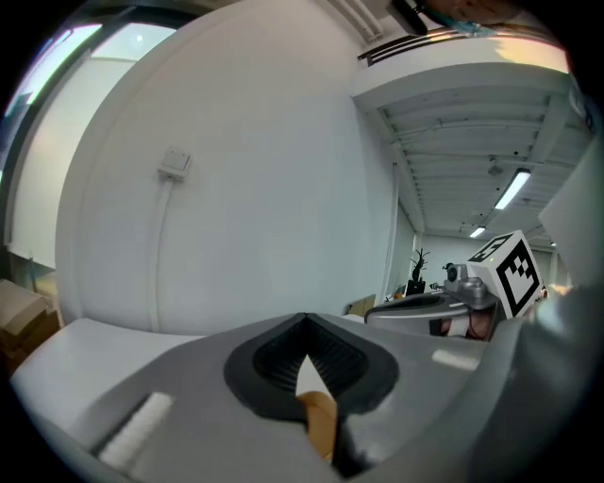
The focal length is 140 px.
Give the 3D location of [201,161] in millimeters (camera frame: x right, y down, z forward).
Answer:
(-317, -255, 346)

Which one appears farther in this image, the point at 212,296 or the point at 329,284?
the point at 329,284

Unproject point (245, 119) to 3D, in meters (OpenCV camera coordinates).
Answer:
(-0.216, -0.463, 0.403)

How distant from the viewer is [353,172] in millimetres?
896

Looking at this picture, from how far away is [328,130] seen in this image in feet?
2.284

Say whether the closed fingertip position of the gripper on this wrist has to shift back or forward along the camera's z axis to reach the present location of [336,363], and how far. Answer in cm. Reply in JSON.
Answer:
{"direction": "back", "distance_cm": 4.3}

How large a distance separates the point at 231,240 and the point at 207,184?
0.639ft

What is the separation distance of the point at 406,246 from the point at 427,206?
3.834 ft

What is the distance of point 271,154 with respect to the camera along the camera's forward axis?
0.496 metres

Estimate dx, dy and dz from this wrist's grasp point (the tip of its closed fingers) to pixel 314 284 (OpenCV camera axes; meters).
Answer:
(0.046, 0.157, 0.612)

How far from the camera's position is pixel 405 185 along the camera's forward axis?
1.972 m

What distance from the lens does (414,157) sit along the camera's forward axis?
1559 mm

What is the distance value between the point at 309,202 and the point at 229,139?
0.414 meters

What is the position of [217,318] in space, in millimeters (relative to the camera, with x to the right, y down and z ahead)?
(-300, 257, 414)

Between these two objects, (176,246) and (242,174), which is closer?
(176,246)

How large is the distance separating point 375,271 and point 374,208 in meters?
0.613

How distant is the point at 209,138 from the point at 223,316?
1.974 ft

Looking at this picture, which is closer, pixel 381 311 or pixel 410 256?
pixel 381 311

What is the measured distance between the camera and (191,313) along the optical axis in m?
0.357

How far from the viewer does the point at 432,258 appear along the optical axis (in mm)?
4094

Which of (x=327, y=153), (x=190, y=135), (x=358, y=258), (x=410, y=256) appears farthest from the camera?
(x=410, y=256)

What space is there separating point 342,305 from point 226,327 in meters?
0.752

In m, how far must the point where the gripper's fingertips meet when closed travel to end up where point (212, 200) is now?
0.448

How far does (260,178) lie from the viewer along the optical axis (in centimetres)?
48.2

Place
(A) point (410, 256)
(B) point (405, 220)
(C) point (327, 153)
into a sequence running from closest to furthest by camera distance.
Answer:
(C) point (327, 153), (B) point (405, 220), (A) point (410, 256)

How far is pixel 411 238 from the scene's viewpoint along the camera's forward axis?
3821mm

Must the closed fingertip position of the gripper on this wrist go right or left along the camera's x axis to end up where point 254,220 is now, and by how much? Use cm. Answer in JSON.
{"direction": "left", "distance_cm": 18.7}
